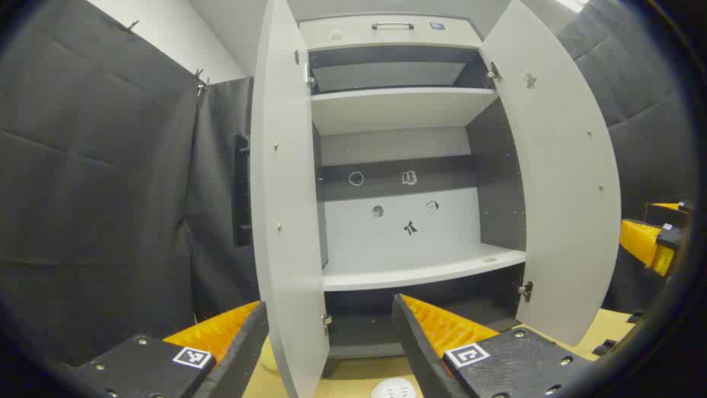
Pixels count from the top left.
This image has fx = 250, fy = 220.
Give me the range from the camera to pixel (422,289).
67.2 cm.
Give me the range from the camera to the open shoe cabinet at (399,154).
73.1 cm.
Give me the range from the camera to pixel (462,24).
47.0 cm.
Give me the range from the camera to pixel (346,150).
75.1 cm.
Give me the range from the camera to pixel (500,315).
47.5 cm.
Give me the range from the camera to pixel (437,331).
11.4 cm.
